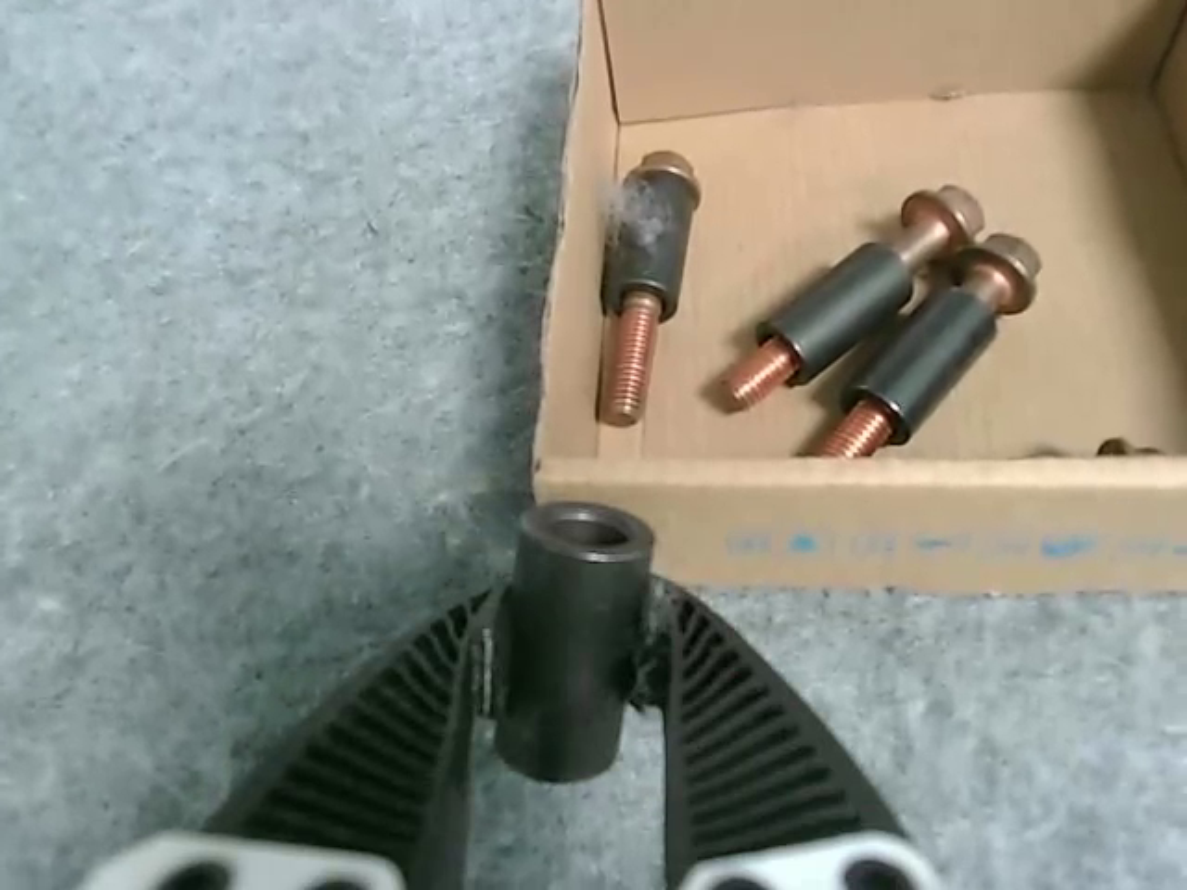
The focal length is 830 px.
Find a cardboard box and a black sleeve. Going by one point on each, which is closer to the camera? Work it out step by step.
Cardboard box: at (835, 531), depth ≈ 14.3 cm
Black sleeve: at (570, 642), depth ≈ 11.5 cm
Comparison: 11.5 < 14.3
Answer: black sleeve
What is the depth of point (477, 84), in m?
0.262
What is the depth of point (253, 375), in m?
0.217
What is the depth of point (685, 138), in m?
0.236
